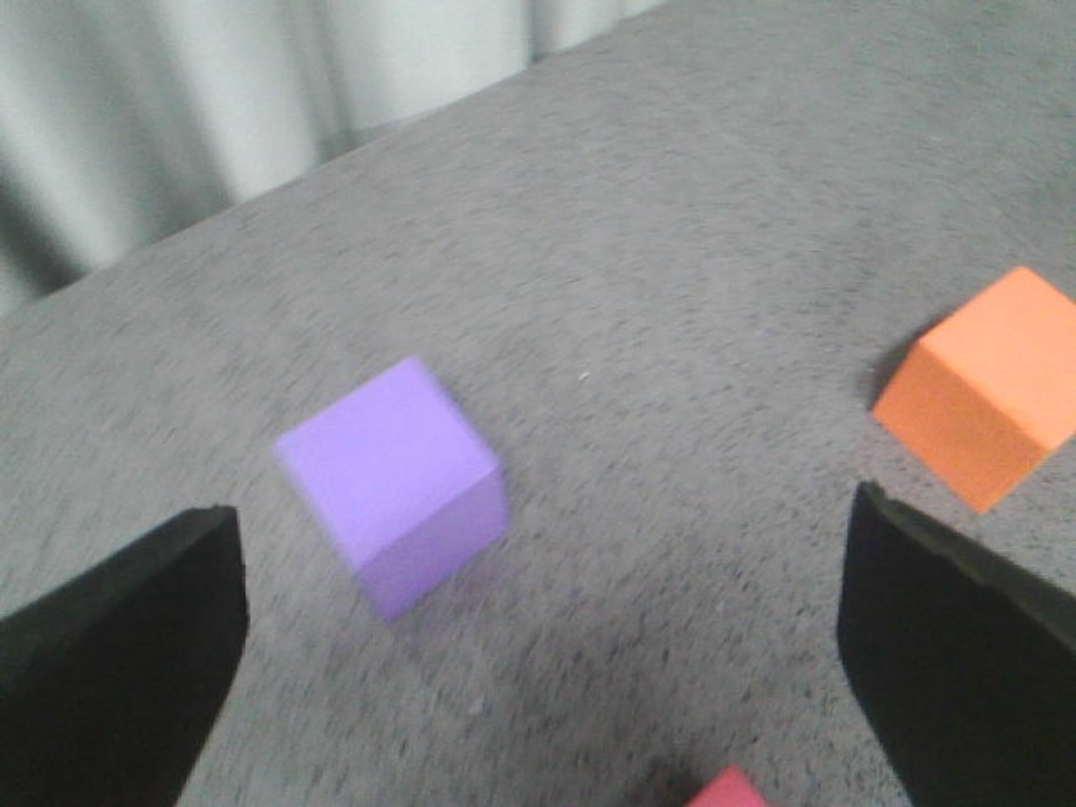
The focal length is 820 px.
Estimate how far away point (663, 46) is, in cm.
51.4
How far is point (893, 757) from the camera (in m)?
0.087
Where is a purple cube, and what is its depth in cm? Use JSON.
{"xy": [400, 479], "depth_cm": 29.7}
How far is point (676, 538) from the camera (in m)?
0.342
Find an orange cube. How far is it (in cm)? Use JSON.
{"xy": [981, 399], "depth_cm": 30.9}
